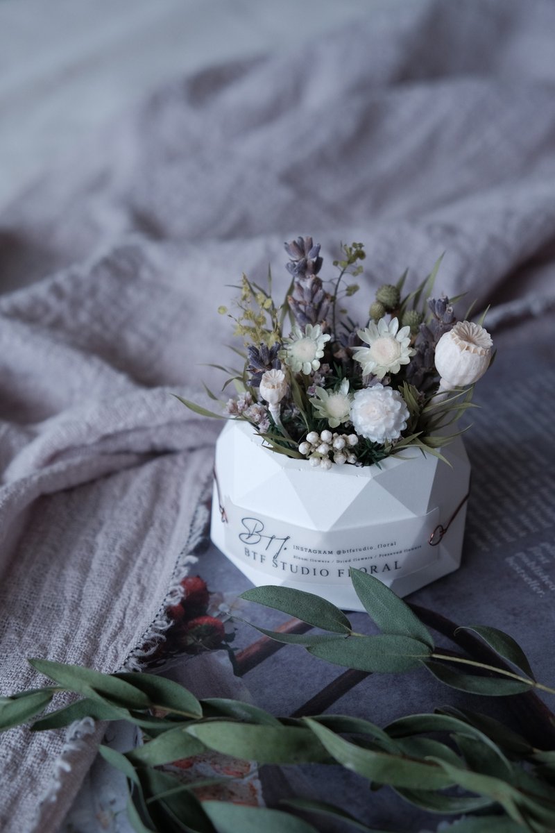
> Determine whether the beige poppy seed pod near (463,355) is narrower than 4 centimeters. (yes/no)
Yes.
